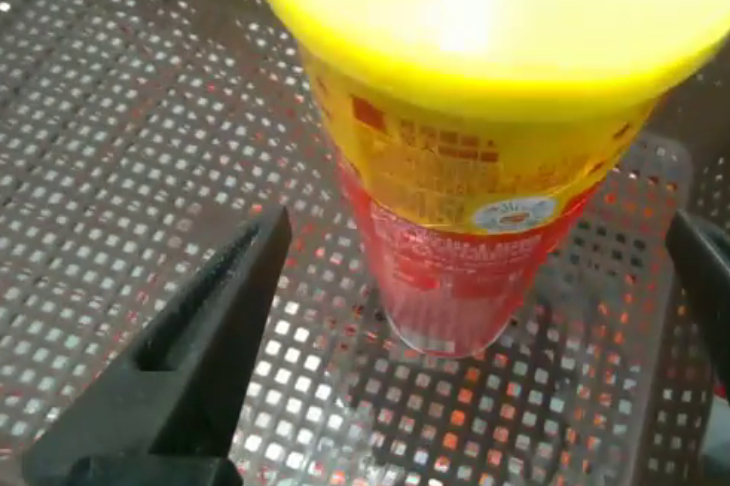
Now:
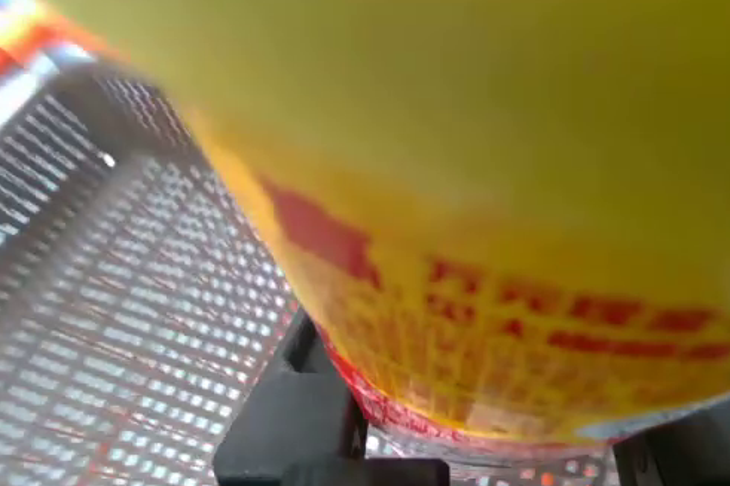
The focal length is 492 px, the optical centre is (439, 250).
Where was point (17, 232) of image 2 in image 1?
out of view
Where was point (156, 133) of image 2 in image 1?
out of view
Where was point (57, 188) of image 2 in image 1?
out of view
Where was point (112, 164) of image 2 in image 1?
out of view
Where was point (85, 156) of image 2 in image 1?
out of view
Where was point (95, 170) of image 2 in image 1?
out of view
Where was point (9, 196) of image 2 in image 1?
out of view
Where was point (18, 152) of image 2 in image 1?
out of view
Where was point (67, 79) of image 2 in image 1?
out of view
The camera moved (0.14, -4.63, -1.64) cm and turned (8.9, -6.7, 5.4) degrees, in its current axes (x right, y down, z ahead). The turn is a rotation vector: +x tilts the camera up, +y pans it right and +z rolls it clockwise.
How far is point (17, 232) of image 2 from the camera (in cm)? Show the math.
Same point in image 1: out of view, so can't triangulate
Depth ≈ 32.7 cm
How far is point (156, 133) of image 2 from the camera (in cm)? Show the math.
Same point in image 1: out of view, so can't triangulate
Depth ≈ 36.4 cm
